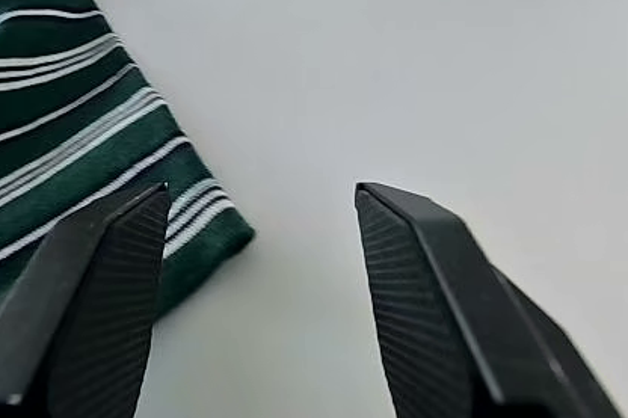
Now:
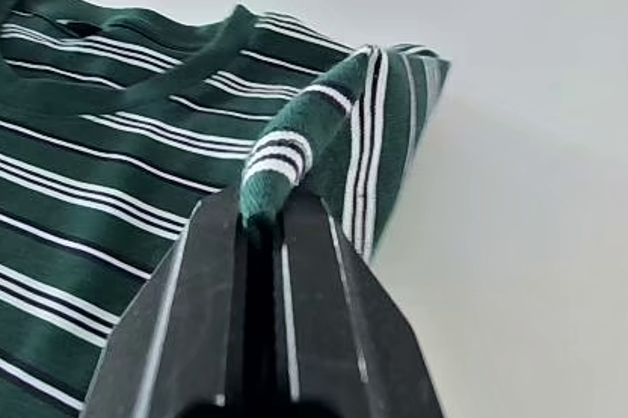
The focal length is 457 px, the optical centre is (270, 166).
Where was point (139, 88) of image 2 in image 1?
out of view
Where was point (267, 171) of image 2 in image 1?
moved
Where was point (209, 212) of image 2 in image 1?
on the gripper
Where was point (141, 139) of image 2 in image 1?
out of view
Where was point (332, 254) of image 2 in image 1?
on the gripper
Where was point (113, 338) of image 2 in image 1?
on the gripper
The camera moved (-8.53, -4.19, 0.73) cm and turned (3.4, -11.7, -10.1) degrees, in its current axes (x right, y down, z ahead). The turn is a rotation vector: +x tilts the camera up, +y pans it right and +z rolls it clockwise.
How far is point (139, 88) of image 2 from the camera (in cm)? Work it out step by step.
Same point in image 1: out of view, so can't triangulate
Depth by eye ~ 19.3 cm
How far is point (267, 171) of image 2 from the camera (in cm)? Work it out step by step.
Same point in image 1: it moved, so can't triangulate
Depth by eye ~ 8.5 cm
